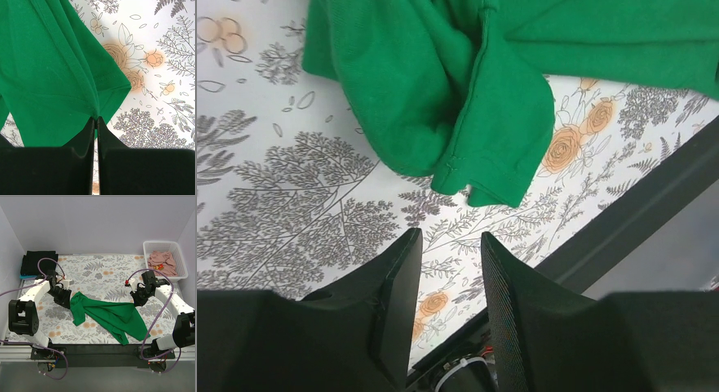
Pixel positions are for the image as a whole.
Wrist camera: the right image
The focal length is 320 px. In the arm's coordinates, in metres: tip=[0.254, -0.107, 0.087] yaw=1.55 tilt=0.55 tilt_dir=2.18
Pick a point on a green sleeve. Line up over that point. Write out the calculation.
Green sleeve: pixel (442, 98)
Spot straight below the gripper: (399, 172)
Gap right in the image ≈ 0.013 m
Gap up in the image ≈ 0.054 m
Image right, in the arm's axes = (cos(yaw), sin(yaw)) = (cos(1.55), sin(1.55)) = (0.021, 1.000)
Image up, in the arm's axes = (-sin(yaw), cos(yaw)) = (-1.000, 0.021)
Move = gap right × image right + gap up × image up = 0.013 × (0.021, 1.000) + 0.054 × (-1.000, 0.021) = (-0.054, 0.014) m
Goal = tip + move = (0.254, -0.107) + (-0.054, 0.014) = (0.200, -0.093) m
Length of the move = √((-0.054)² + 0.014²) = 0.056 m
Lined up before the move (within 0.02 m)? 0.056 ≥ 0.02, so no
